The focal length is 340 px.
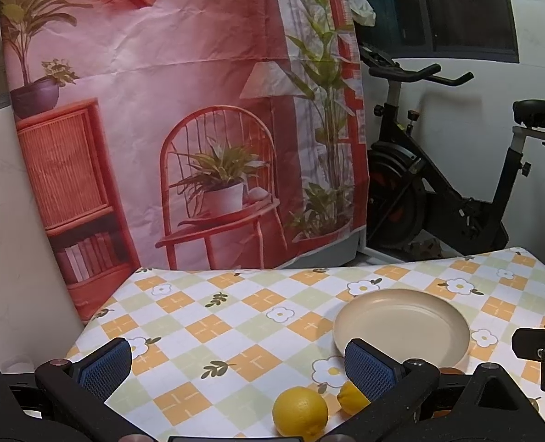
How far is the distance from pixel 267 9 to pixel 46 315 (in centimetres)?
131.6

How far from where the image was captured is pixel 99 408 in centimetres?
6.4

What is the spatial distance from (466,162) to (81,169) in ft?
5.054

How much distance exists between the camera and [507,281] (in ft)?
1.751

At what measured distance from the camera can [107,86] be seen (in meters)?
0.752

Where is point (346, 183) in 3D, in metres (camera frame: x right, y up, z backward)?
(0.307, 0.160, -1.403)

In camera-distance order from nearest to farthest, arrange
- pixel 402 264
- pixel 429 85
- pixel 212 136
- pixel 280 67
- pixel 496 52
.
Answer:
pixel 402 264
pixel 212 136
pixel 280 67
pixel 496 52
pixel 429 85

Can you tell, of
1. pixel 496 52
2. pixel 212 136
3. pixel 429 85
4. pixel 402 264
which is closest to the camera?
pixel 402 264

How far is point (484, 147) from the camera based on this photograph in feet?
4.349

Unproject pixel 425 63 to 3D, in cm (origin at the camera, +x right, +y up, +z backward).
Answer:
(75.9, 78.9, -144.5)

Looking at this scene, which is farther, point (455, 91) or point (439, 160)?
point (439, 160)

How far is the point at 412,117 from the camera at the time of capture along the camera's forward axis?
131.9 centimetres

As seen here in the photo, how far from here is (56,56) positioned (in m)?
0.647

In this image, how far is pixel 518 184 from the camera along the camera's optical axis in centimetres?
125.2

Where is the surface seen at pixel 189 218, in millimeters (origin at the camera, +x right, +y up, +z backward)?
(-244, 11, -995)

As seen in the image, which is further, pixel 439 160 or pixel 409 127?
pixel 439 160

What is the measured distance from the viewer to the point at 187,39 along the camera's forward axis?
2.814ft

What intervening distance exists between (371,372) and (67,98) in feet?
2.831

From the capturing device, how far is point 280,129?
44.84 inches

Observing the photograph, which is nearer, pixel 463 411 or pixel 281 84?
pixel 463 411

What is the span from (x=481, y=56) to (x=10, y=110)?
74.18 inches

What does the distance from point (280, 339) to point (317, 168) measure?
0.907 meters

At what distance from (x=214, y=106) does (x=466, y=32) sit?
1297 millimetres
